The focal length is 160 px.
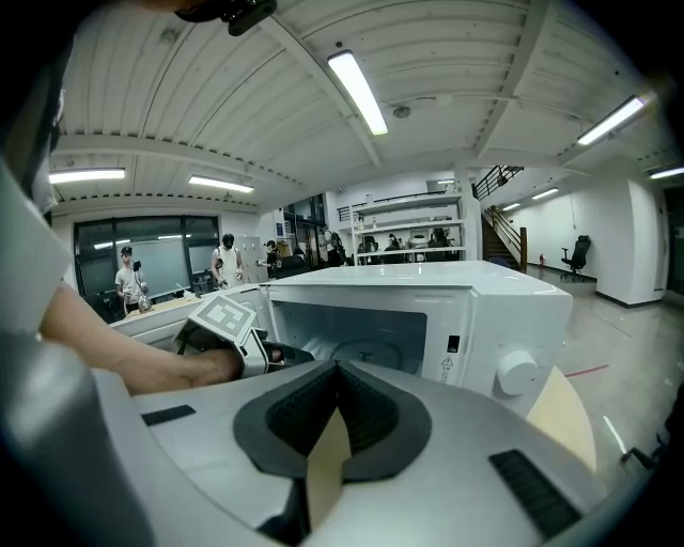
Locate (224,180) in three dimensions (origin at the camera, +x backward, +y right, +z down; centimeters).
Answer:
(-206.0, -184.3, -162.9)

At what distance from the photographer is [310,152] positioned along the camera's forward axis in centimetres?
230.2

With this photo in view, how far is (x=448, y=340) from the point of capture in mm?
146

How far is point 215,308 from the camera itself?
0.523ft

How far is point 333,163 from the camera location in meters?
2.77

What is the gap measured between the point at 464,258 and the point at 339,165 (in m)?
3.00

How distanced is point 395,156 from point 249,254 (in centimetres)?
401.0

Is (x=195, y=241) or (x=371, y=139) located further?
(x=195, y=241)

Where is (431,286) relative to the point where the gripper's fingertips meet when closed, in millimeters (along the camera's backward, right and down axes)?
(-41, 98, -46)

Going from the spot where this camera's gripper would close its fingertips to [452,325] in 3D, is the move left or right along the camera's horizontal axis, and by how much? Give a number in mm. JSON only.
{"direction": "right", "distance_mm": 122}

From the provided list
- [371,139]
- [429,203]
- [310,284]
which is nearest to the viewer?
[310,284]

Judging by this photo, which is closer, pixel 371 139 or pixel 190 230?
pixel 371 139

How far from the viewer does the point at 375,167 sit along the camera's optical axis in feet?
9.35

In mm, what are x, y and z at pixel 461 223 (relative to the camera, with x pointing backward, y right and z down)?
(-2270, 2065, -953)

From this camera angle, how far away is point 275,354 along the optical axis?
0.19 metres

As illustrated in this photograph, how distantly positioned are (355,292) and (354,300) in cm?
1.2

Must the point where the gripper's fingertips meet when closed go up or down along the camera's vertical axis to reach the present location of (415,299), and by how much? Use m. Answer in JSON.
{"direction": "up", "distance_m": 0.033}

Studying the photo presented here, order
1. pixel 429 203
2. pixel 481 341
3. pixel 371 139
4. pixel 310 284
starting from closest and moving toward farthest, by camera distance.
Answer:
pixel 481 341, pixel 310 284, pixel 371 139, pixel 429 203

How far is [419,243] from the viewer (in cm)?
262.1

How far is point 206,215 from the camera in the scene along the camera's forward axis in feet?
10.25

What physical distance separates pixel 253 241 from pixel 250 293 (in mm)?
4320

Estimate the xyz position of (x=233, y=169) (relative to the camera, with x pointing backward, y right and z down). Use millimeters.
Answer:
(-2043, -1699, -1796)

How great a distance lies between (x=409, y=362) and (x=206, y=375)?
1.192 feet

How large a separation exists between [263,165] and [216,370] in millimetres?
3384

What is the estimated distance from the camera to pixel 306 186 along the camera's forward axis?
3518 millimetres

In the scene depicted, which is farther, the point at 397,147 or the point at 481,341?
the point at 397,147

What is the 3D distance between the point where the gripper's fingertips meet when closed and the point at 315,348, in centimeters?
34.0
